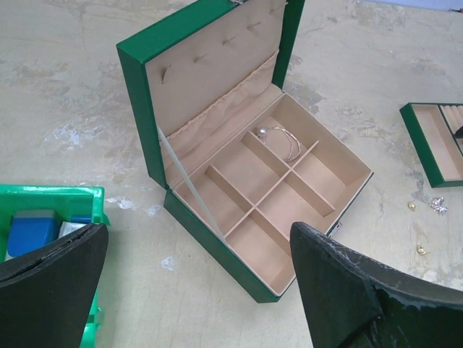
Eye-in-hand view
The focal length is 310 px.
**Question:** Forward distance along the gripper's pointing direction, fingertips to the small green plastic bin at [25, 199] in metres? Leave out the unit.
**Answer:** 0.111

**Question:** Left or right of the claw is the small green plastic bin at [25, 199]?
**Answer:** left

